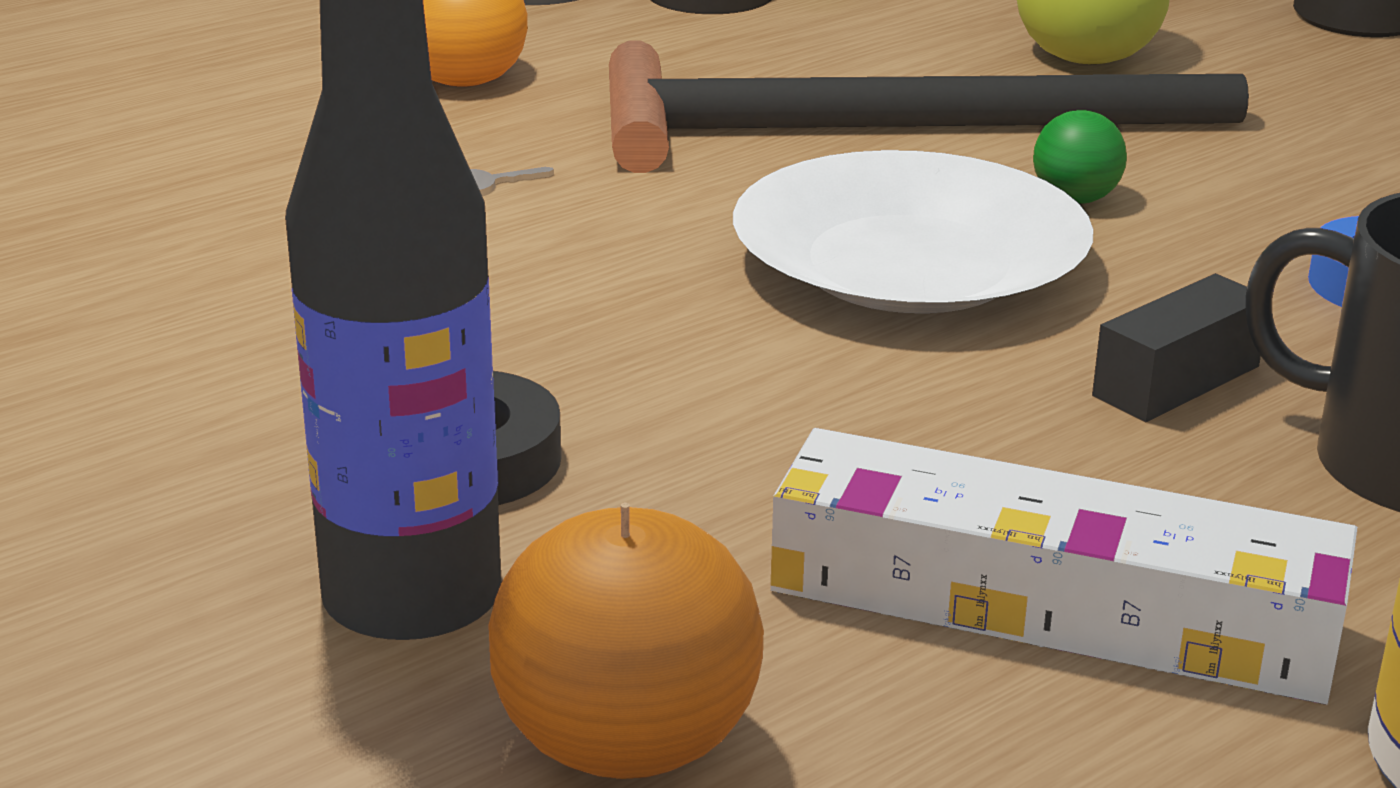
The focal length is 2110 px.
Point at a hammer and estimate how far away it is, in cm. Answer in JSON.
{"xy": [892, 101], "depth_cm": 104.1}
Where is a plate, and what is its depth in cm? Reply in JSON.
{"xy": [912, 229], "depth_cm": 94.4}
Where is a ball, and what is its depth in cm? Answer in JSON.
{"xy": [1081, 155], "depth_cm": 95.2}
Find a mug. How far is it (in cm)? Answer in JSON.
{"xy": [1360, 348], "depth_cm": 74.3}
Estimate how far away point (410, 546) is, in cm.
66.1
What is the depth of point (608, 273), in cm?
91.1
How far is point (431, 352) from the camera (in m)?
0.631
